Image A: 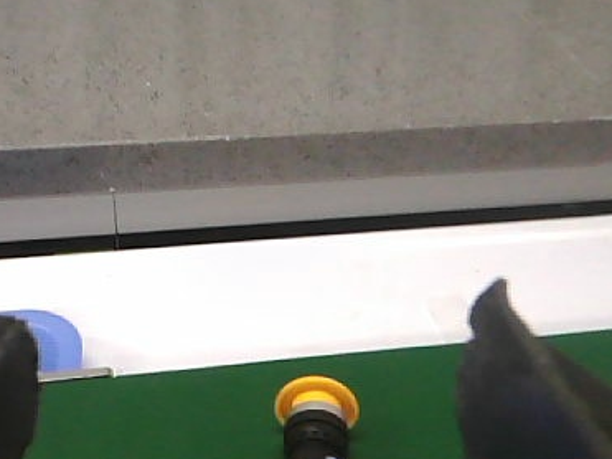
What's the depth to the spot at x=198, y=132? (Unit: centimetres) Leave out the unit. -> 54.8
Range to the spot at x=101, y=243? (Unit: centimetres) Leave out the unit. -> 59.1
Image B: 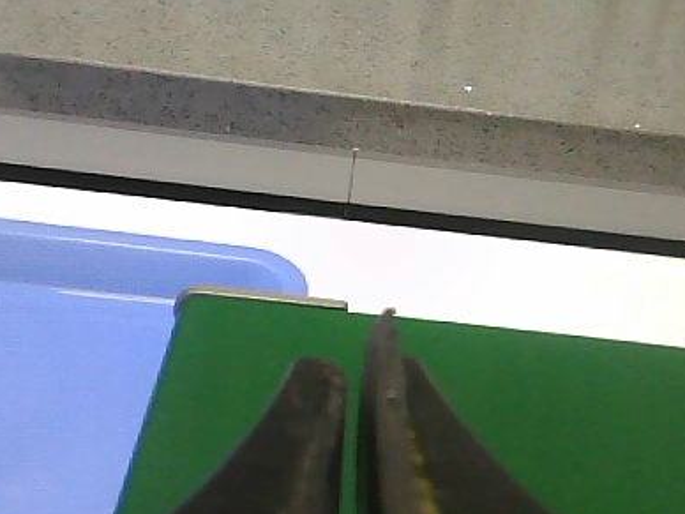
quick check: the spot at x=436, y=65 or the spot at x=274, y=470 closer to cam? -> spot at x=274, y=470
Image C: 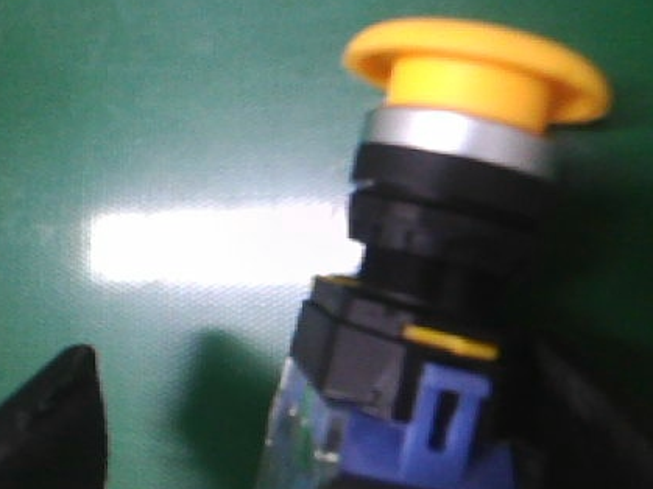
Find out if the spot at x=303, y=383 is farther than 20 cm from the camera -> no
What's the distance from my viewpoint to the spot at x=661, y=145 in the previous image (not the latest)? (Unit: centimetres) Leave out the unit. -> 54.8
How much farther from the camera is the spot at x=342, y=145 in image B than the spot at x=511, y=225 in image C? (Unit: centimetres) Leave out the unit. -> 46.4
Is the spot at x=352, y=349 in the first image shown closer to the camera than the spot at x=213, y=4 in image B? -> yes
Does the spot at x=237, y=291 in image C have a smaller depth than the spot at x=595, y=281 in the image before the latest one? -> yes
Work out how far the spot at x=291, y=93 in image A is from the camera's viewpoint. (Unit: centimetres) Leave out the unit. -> 60.0
